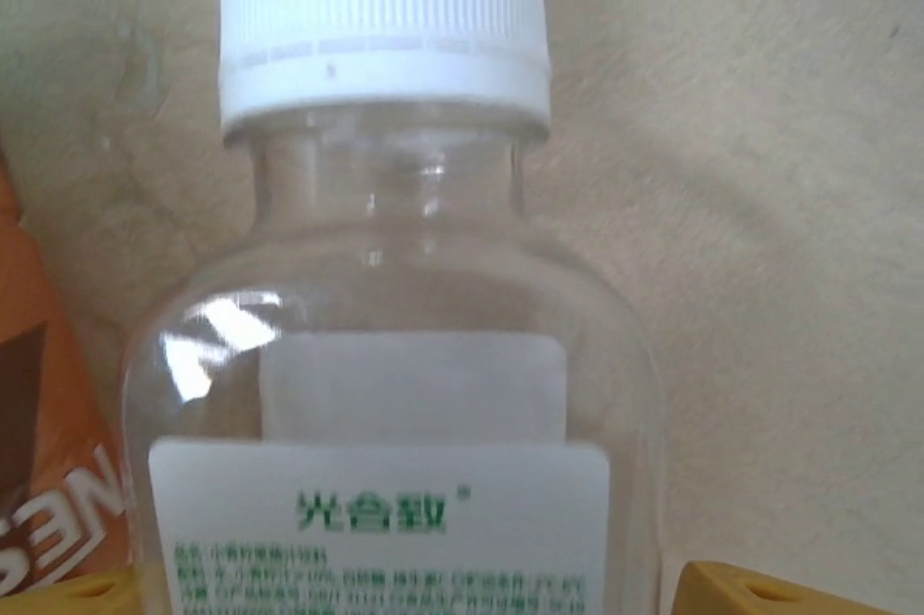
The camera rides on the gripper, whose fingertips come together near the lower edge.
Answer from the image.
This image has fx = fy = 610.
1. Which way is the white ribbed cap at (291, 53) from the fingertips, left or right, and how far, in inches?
0.5 inches to the left
